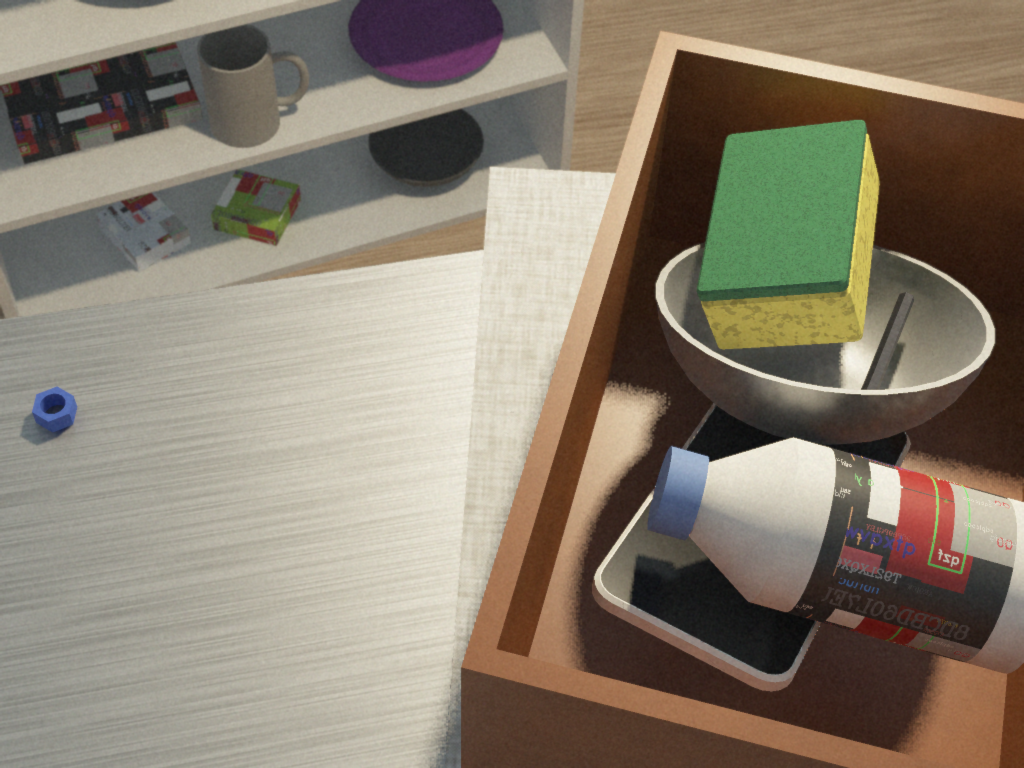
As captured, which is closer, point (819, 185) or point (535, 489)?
point (535, 489)

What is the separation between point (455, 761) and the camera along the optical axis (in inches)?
22.99

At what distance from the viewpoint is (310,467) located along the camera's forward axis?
659 mm

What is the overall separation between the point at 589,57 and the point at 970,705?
1597 mm

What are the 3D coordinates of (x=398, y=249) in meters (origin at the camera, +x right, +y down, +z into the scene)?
(-0.138, -0.163, 1.885)

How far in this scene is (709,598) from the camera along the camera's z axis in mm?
543

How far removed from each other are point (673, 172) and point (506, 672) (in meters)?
0.298

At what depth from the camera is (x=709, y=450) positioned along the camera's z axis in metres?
0.601

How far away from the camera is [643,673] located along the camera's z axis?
604mm

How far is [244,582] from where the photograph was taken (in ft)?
2.054

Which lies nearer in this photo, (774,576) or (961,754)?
(774,576)

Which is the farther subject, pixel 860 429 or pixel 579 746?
pixel 860 429

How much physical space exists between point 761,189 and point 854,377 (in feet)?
0.288

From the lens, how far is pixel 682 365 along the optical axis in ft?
1.930

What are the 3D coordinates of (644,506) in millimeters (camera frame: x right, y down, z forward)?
(49, 45, 573)

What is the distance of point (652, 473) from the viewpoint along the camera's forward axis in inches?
25.90

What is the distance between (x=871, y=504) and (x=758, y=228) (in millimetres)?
137

